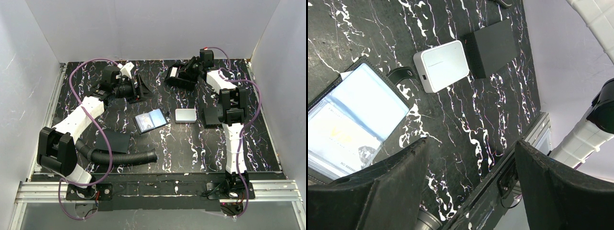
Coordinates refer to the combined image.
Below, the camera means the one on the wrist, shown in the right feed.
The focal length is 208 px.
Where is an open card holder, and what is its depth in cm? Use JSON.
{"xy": [399, 74], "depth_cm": 32.4}
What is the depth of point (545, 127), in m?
0.815
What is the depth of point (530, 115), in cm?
71.2
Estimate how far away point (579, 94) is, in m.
0.694
